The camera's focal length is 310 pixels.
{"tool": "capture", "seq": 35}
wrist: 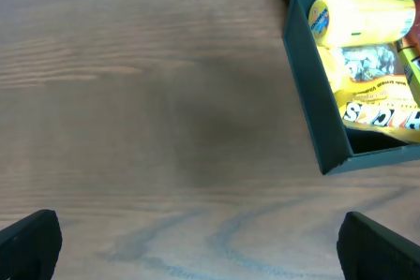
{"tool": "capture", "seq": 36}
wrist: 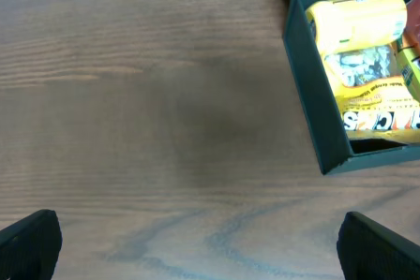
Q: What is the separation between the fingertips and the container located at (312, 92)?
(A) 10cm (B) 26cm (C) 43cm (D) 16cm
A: B
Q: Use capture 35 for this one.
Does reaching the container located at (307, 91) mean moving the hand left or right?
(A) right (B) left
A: A
